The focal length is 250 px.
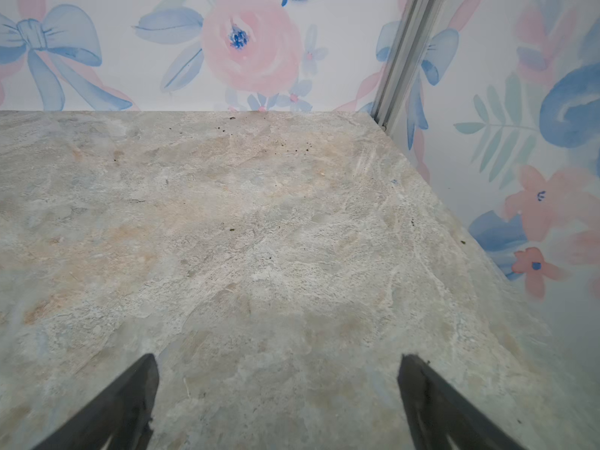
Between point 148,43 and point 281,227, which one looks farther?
point 148,43

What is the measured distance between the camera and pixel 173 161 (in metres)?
0.300

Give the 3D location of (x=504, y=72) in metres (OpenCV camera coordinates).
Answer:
(0.202, -0.140, 0.259)

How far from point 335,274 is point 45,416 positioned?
0.204 m

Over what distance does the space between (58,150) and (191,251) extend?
8.89 inches

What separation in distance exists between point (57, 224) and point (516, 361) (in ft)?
1.282

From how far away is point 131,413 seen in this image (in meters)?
0.076

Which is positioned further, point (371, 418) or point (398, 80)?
point (398, 80)

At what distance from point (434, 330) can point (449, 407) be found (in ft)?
0.501

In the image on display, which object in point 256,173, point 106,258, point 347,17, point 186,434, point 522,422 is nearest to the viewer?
point 186,434

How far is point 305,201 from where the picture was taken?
288mm

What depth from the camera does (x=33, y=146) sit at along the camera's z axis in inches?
11.15

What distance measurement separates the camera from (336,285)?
0.215 m

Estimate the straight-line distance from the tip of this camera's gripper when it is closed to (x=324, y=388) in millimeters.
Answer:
85

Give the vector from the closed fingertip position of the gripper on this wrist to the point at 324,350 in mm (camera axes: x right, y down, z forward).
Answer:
(21, 32, 83)

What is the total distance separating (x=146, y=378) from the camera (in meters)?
0.084

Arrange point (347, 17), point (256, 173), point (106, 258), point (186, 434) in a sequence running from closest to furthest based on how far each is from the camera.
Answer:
point (186, 434), point (106, 258), point (256, 173), point (347, 17)

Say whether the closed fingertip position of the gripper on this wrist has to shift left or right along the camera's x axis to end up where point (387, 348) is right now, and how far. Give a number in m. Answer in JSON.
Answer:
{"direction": "right", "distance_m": 0.067}

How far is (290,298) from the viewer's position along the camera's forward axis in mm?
201

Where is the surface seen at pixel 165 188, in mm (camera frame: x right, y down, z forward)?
(-146, -37, 266)

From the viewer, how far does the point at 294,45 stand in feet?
1.268

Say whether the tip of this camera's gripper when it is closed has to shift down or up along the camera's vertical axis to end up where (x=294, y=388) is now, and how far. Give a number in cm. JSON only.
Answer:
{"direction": "down", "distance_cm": 4.6}

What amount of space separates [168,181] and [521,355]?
35.2 centimetres

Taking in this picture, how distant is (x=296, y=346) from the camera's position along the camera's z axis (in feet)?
0.580

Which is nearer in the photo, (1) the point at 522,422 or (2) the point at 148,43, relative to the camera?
(1) the point at 522,422

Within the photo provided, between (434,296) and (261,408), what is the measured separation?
0.551 ft

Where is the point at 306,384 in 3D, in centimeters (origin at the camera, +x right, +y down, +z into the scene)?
(0.4, 9.6, 16.3)
